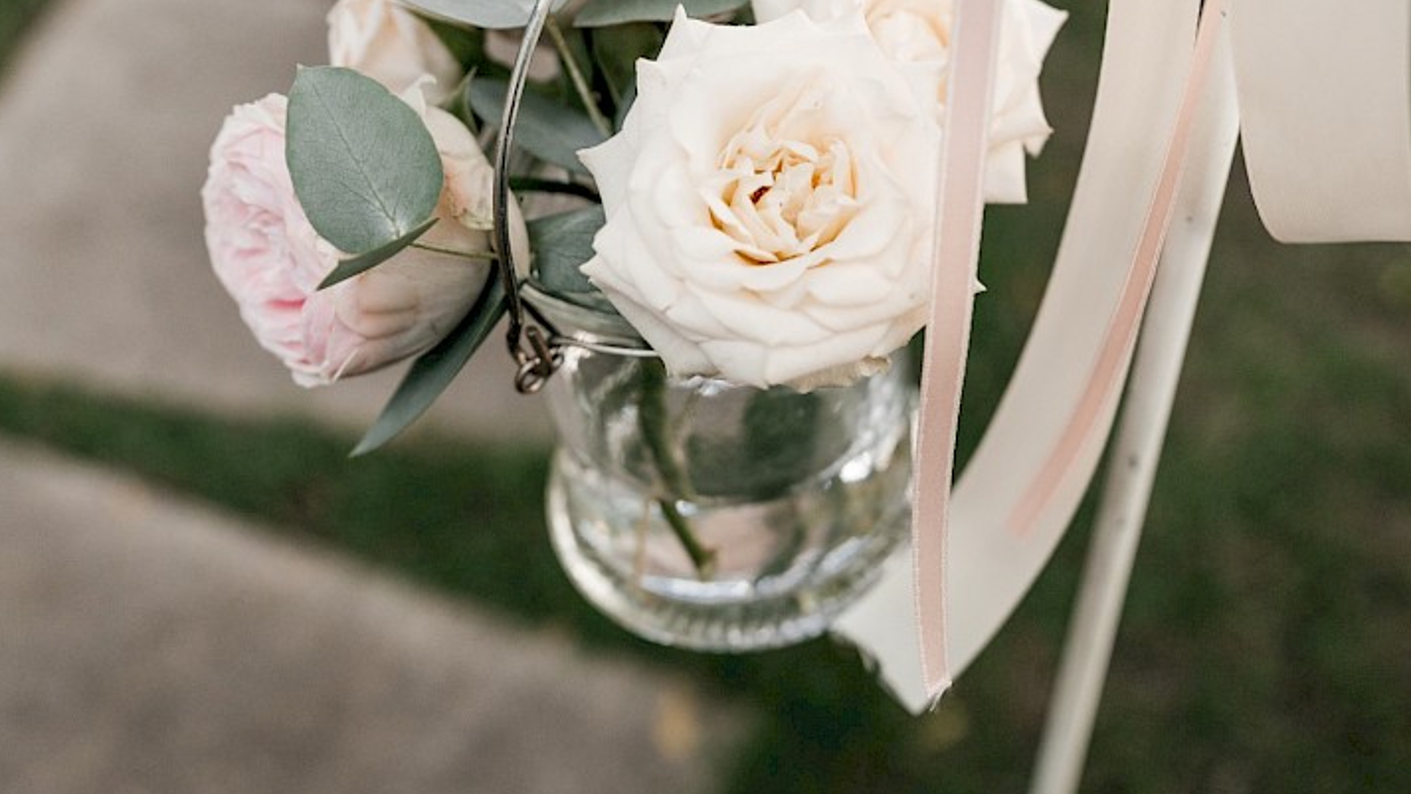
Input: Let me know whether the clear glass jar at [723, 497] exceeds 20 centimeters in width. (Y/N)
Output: N
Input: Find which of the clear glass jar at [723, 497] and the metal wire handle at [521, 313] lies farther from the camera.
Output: the clear glass jar
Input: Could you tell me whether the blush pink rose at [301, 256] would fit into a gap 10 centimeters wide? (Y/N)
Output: Y
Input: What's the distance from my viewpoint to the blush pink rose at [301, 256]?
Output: 47.6 centimeters
